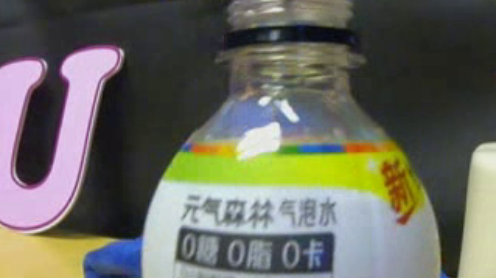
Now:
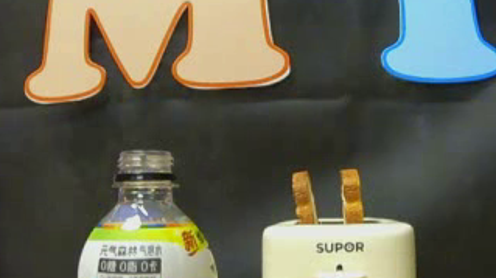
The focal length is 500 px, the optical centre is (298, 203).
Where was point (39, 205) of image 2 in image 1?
[177, 112]
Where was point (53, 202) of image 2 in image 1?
[193, 108]
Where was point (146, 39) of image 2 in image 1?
out of view
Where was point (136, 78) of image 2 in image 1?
out of view
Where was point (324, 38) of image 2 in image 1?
out of view
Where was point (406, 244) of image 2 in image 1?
out of view
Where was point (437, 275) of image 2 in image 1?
out of view
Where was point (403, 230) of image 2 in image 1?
out of view
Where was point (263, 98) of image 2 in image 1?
out of view
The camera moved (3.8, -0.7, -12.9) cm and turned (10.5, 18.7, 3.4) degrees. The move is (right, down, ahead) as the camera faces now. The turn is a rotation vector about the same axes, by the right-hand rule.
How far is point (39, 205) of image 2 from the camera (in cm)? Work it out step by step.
Match in image 1: (177, 112)
Lens distortion: too large to triangulate
Estimated depth ≈ 66.5 cm
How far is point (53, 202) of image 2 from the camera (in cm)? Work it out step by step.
Match in image 1: (193, 108)
Lens distortion: too large to triangulate
Estimated depth ≈ 66.6 cm
